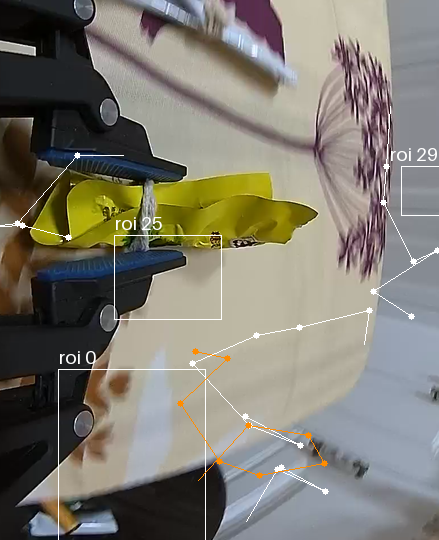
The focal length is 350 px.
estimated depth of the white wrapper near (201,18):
12cm
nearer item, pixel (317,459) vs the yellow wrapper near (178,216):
The yellow wrapper near (178,216)
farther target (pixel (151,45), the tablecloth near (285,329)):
The tablecloth near (285,329)
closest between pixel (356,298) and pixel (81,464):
Pixel (81,464)
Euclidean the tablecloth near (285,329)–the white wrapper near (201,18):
17cm
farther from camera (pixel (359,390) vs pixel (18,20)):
Pixel (359,390)
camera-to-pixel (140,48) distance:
12cm
